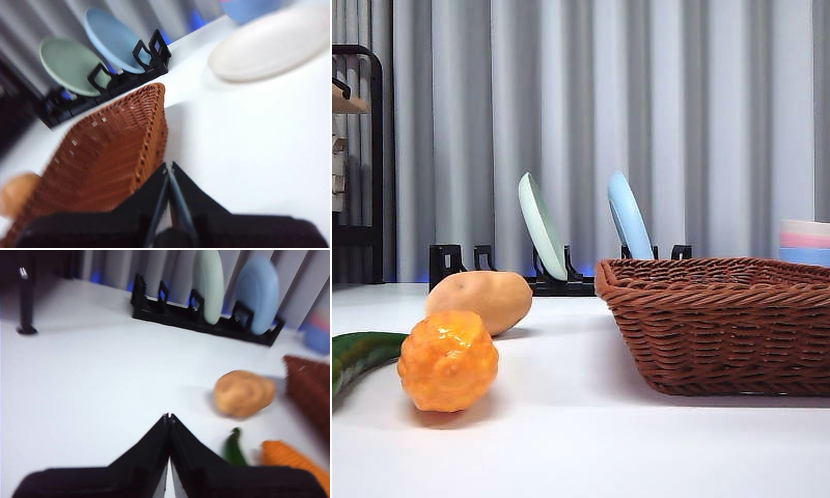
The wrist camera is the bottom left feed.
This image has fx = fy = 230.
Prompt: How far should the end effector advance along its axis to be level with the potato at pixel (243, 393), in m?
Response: About 0.159 metres.

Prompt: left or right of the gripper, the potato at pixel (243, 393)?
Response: Right.

